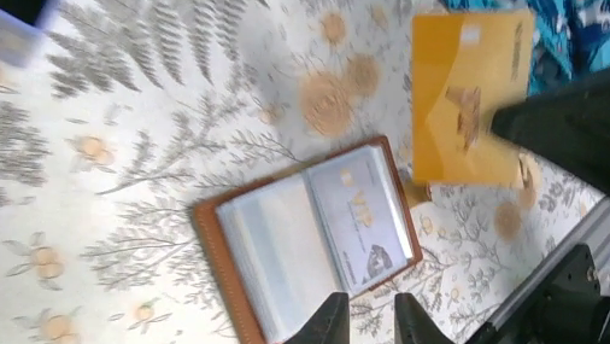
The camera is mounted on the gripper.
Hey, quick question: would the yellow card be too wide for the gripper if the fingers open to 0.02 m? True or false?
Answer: True
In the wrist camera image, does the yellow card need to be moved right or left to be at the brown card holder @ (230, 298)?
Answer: Left
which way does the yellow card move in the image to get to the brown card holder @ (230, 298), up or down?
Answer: Down
